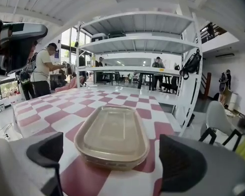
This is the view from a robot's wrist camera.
Query: Tell me how far into the scene the shallow beige oblong container @ (x=112, y=136) sits, measured from the camera. No need to be exact.
Result: 6 in
Query: Tell me how far into the scene the spot at pixel (x=160, y=51) sits, measured from the camera. No need to be exact.
Result: 56 in
Query: Tell me how far into the scene the spot at pixel (x=100, y=99) sits, measured from the camera. No need to be exact.
Result: 17 in
Query: Tell me how far into the scene the spot at pixel (x=161, y=67) sits, measured from the camera. No need to be exact.
Result: 129 in
Query: Tell me how far into the scene the spot at pixel (x=53, y=95) sits, measured from the camera. No need to be exact.
Result: 18 in
Query: Tell me how far into the scene the spot at pixel (x=118, y=34) sits, measured from the camera. No need to be exact.
Result: 44 in
Query: what's the real distance the spot at pixel (x=118, y=34) to the shallow beige oblong container @ (x=112, y=136)
No need to be exact.
Result: 61 in
Query: Estimate the distance between the camera and the spot at pixel (x=143, y=50). No need to be exact.
Result: 60 in
